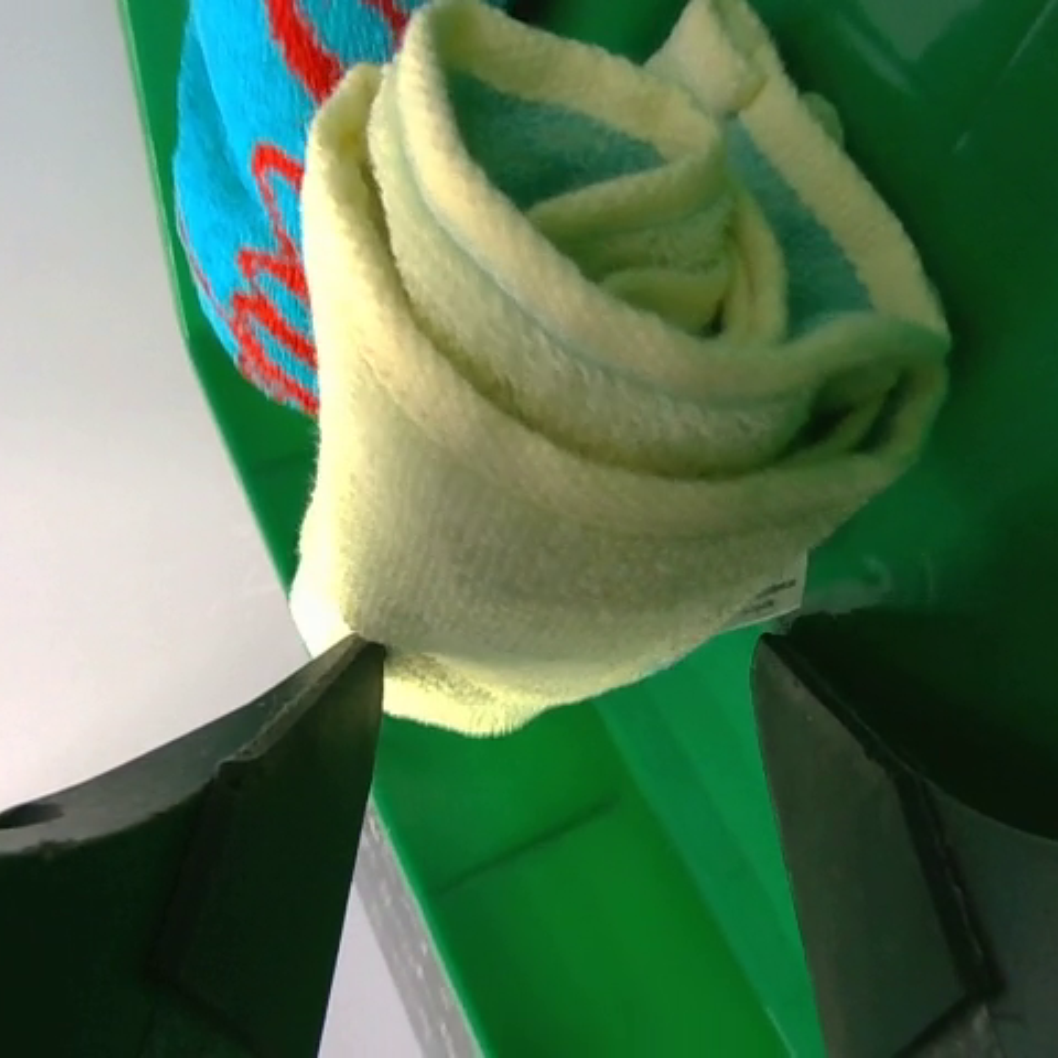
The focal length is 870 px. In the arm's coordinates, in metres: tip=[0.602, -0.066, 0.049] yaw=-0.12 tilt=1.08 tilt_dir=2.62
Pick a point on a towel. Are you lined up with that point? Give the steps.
Towel: pixel (629, 329)
Spot straight below the gripper: (567, 650)
Offset right in the picture ≈ 0.039 m
Offset up in the picture ≈ 0.068 m
Picture right, in the arm's axes = (cos(yaw), sin(yaw)) = (cos(-0.12), sin(-0.12)) = (0.993, -0.120)
Picture up, in the arm's axes = (-sin(yaw), cos(yaw)) = (0.120, 0.993)
Move = offset right × picture right + offset up × picture up = 0.039 × (0.993, -0.120) + 0.068 × (0.120, 0.993) = (0.047, 0.063) m
New position = tip + move = (0.602, -0.066) + (0.047, 0.063) = (0.649, -0.003) m
Distance to move = √(0.047² + 0.063²) = 0.079 m
Lined up (within 0.02 m)? 0.079 ≥ 0.02, so no
